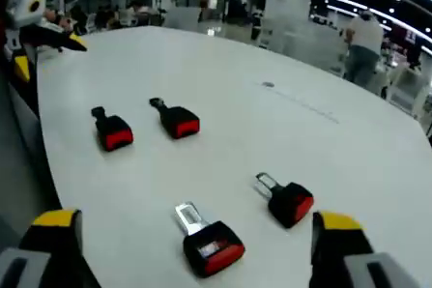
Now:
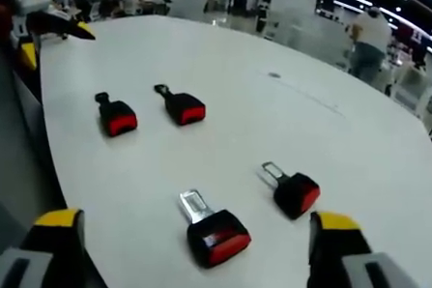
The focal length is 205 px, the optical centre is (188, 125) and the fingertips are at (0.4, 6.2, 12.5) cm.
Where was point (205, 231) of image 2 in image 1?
[200, 242]
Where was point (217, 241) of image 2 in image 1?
[213, 252]
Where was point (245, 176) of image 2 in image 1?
[240, 187]
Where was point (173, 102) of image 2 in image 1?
[168, 116]
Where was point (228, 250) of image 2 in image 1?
[223, 260]
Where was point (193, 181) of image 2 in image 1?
[188, 194]
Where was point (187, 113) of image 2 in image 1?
[181, 127]
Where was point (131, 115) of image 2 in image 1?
[127, 129]
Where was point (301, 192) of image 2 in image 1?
[294, 202]
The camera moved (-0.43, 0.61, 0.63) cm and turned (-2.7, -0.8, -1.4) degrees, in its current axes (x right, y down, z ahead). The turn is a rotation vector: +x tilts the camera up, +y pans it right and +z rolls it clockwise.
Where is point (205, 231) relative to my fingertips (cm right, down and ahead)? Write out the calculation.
In image 1: (200, 242)
Lens distortion: too large to triangulate
Estimated depth ≈ 16.6 cm
Right of the camera ≈ 1.5 cm
Down from the camera ≈ 9.5 cm
From the fingertips = (right, down, depth) − fingertips = (1.5, 9.5, 16.6) − (0.4, 6.2, 12.5) = (1.1, 3.3, 4.1) cm
Between the fingers? no
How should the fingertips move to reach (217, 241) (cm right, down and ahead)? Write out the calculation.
In image 1: (213, 252)
Lens distortion: too large to triangulate
Estimated depth ≈ 15.7 cm
Right of the camera ≈ 2.6 cm
Down from the camera ≈ 10.1 cm
From the fingertips = (right, down, depth) − fingertips = (2.6, 10.1, 15.7) − (0.4, 6.2, 12.5) = (2.2, 3.9, 3.2) cm
Between the fingers? no
